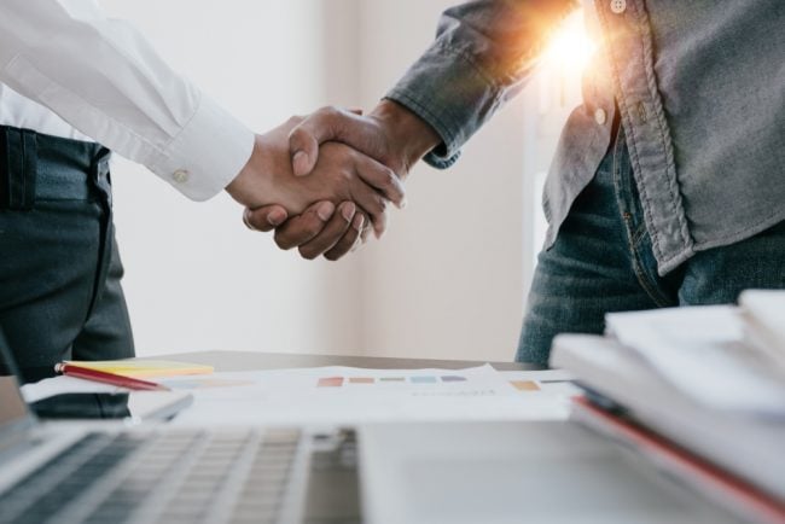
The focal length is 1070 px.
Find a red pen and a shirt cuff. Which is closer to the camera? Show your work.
Red pen: at (108, 378), depth ≈ 84.1 cm
Shirt cuff: at (447, 99), depth ≈ 121.0 cm
Comparison: 84.1 < 121.0
Closer: red pen
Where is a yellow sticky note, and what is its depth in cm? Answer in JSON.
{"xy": [145, 367], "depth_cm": 89.4}
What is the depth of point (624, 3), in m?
0.98
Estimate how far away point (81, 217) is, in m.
1.06
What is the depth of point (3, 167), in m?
0.98
